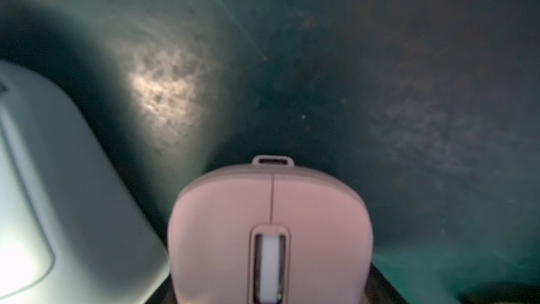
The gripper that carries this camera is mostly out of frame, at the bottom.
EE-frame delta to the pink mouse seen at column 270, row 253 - 4mm to the left, 34mm up and 17mm back.
